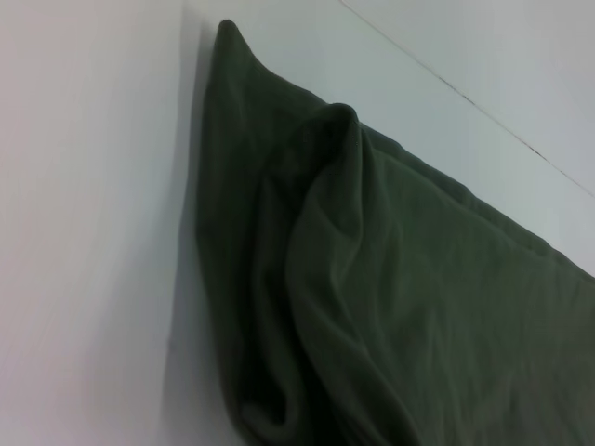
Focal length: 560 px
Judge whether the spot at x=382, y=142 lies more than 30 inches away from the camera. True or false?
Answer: False.
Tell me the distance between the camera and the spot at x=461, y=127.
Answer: 16.3 inches.
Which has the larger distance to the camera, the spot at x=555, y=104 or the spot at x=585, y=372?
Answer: The spot at x=555, y=104.
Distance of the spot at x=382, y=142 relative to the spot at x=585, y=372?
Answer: 9.8 inches.
